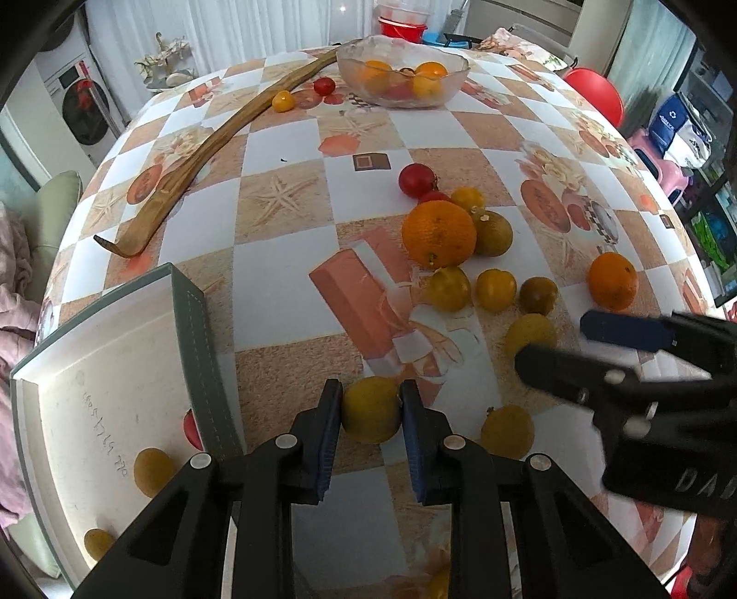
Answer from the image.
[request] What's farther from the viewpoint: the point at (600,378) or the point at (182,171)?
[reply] The point at (182,171) sits farther back.
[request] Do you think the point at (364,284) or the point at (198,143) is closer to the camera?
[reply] The nearer one is the point at (364,284).
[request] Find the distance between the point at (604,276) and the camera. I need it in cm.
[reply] The depth is 13.3 cm.
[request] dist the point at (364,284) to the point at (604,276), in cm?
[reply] Roughly 15.1 cm in a straight line.
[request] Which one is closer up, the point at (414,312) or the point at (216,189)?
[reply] The point at (414,312) is nearer the lens.
